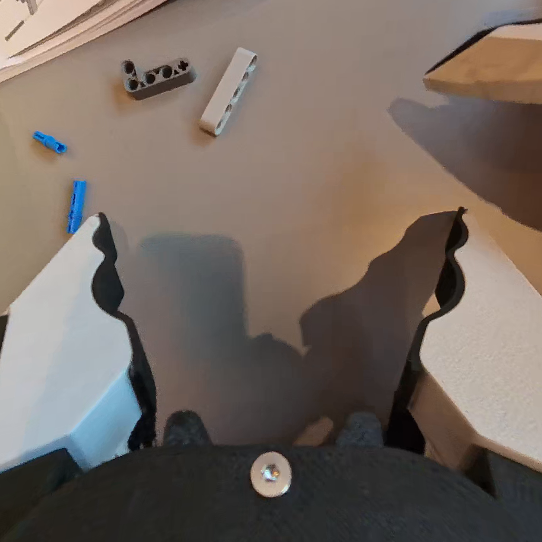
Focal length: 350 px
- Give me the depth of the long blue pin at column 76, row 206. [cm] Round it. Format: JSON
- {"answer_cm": 16}
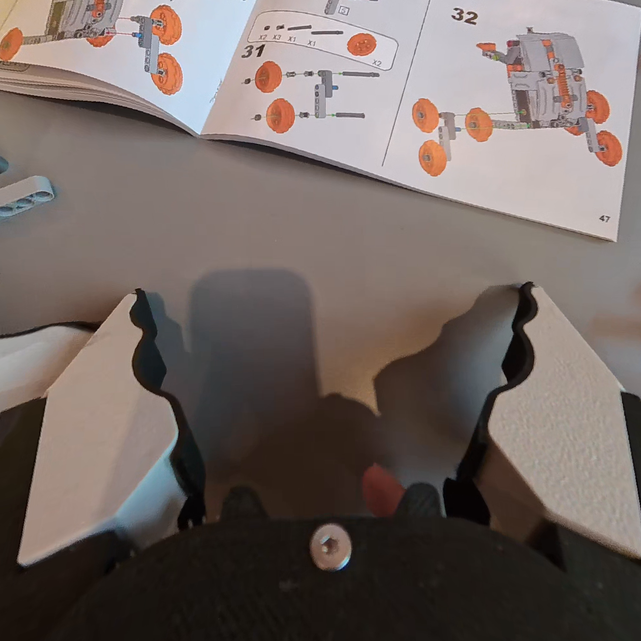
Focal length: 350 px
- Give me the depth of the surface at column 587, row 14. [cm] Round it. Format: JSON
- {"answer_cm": 16}
